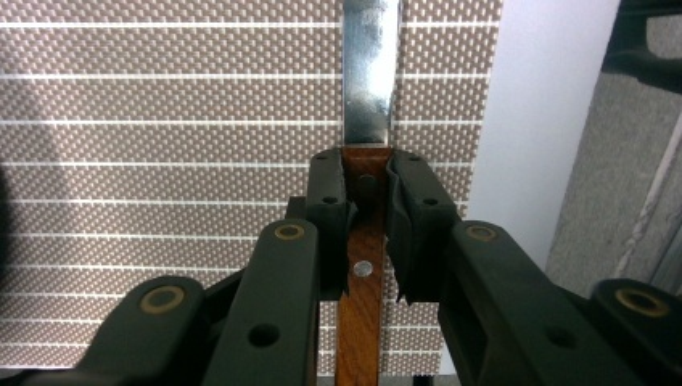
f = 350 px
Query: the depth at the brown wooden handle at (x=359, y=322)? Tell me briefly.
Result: 11.1 centimeters from the camera.
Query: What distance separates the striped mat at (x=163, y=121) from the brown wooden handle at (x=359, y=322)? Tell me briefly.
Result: I get 8.6 centimeters.
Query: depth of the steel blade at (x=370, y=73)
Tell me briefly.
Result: About 9.6 centimeters.
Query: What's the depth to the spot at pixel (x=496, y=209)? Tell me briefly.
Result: The spot at pixel (x=496, y=209) sits about 11.5 centimeters away.
